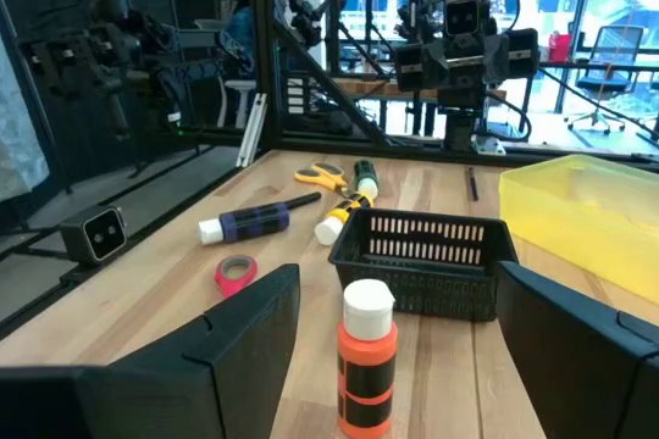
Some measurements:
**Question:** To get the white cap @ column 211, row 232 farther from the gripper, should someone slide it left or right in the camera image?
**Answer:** left

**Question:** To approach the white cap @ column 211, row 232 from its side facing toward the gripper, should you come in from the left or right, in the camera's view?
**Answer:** right

